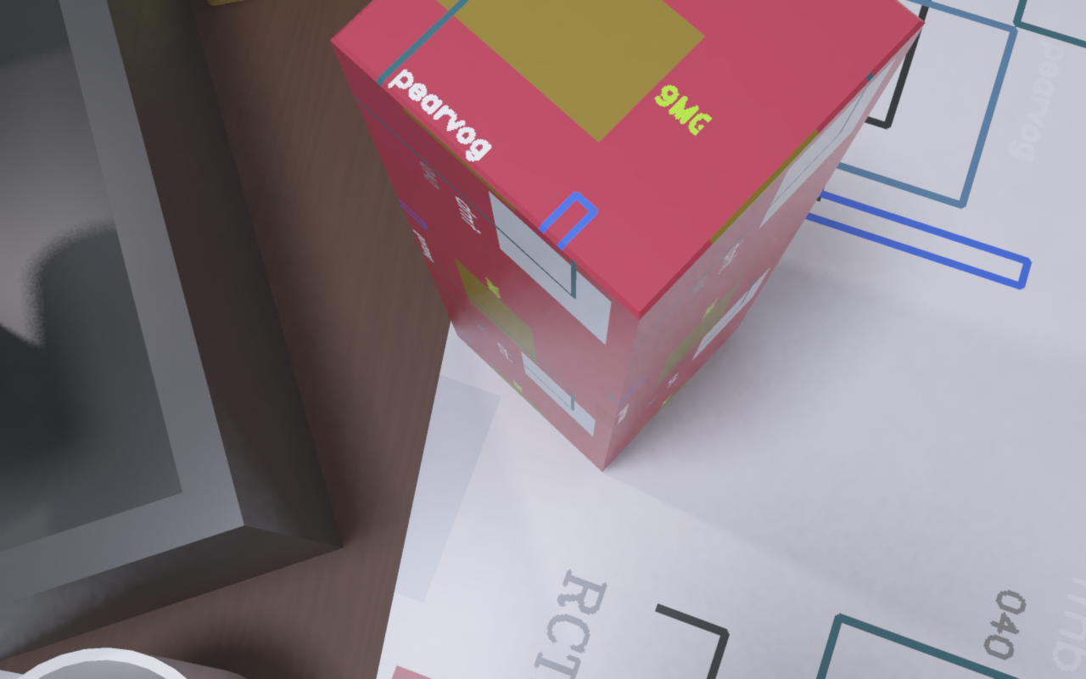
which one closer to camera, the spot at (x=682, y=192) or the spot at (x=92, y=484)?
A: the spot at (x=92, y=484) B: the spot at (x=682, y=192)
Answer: B
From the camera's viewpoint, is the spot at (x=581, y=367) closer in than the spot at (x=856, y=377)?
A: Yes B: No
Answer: A
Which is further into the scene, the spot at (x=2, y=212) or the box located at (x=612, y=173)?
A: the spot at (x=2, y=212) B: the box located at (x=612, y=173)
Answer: A
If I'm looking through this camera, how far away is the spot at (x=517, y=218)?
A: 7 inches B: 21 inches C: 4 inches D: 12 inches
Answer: A
